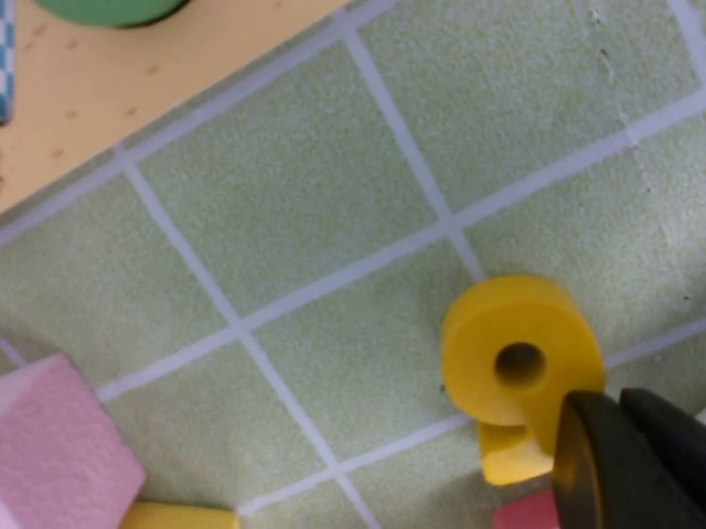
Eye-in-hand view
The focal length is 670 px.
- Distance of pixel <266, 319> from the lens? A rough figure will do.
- approximately 14 centimeters
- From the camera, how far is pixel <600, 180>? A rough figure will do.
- approximately 12 centimeters
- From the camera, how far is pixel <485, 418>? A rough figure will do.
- approximately 13 centimeters
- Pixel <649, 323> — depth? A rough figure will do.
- approximately 13 centimeters
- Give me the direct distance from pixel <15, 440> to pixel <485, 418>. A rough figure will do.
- approximately 9 centimeters
